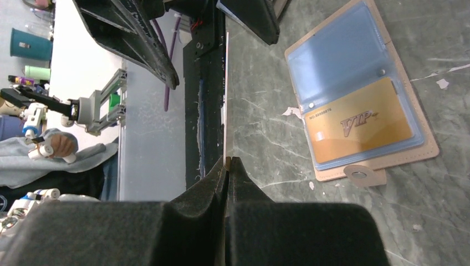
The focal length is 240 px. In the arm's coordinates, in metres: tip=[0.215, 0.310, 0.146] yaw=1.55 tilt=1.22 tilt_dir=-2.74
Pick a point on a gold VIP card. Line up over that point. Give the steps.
Gold VIP card: pixel (359, 123)
Spot straight below the gripper: (332, 165)
Gap right in the image ≈ 0.028 m
Gap up in the image ≈ 0.038 m
Image right, in the arm's axes = (cos(yaw), sin(yaw)) = (cos(1.55), sin(1.55)) = (0.021, 1.000)
Image up, in the arm's axes = (-sin(yaw), cos(yaw)) = (-1.000, 0.021)
Move = gap right · image right + gap up · image up = 0.028 · (0.021, 1.000) + 0.038 · (-1.000, 0.021) = (-0.037, 0.029) m
Goal = tip + move = (0.215, 0.310) + (-0.037, 0.029) = (0.178, 0.339) m
Length of the move = √((-0.037)² + 0.029²) = 0.047 m
Lined up before the move (within 0.02 m)? 0.047 ≥ 0.02, so no
